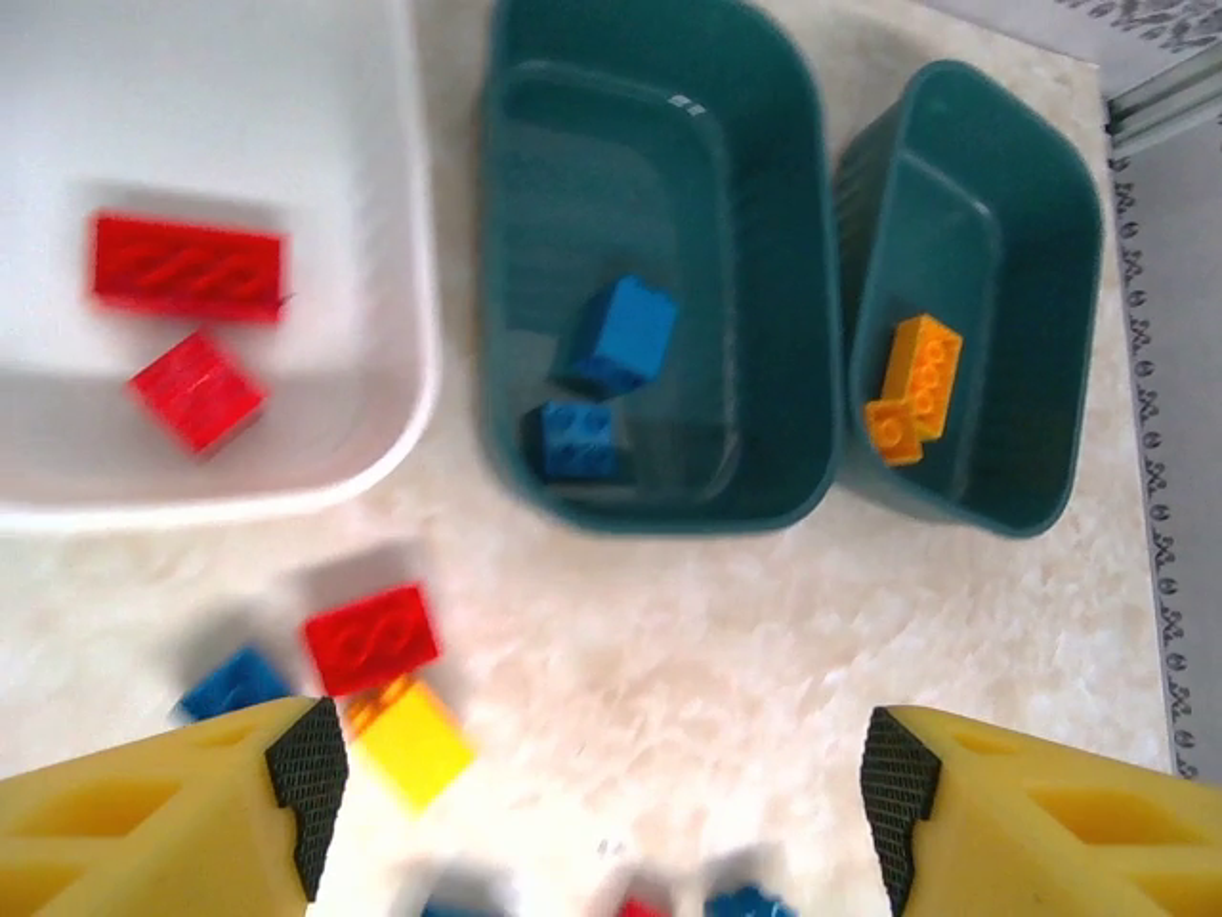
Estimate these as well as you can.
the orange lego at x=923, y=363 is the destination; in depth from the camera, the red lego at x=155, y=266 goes farther
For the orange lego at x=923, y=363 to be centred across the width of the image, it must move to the left.
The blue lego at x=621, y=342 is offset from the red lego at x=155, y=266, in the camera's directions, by 16.8 centimetres right, 1.7 centimetres down and 6.5 centimetres forward.
